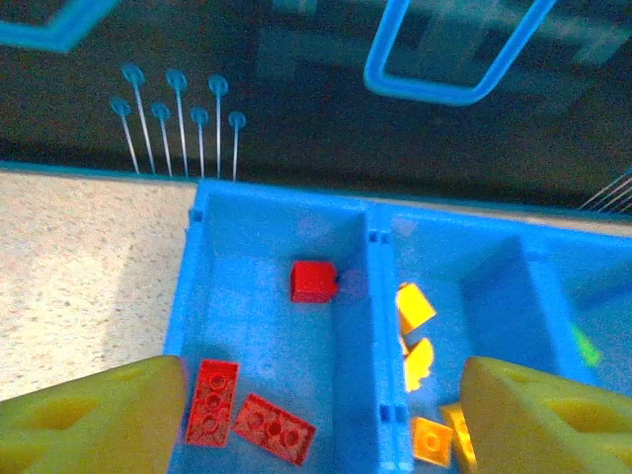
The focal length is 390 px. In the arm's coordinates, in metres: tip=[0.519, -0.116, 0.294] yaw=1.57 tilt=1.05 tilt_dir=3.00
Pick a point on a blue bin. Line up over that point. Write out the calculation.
Blue bin: pixel (508, 285)
Where the gripper would land: (243, 444)
Offset right in the picture ≈ 0.231 m
Offset up in the picture ≈ 0.136 m
Picture right, in the arm's axes = (cos(yaw), sin(yaw)) = (cos(1.57), sin(1.57)) = (0.001, 1.000)
Picture up, in the arm's axes = (-sin(yaw), cos(yaw)) = (-1.000, 0.001)
Move = offset right * picture right + offset up * picture up = 0.231 * (0.001, 1.000) + 0.136 * (-1.000, 0.001) = (-0.136, 0.231) m
Target = tip + move = (0.519, -0.116) + (-0.136, 0.231) = (0.383, 0.115) m
Distance to move = sqrt((-0.136)^2 + 0.231^2) = 0.268 m
Lined up before the move (within 0.02 m)? 0.268 >= 0.02, so no
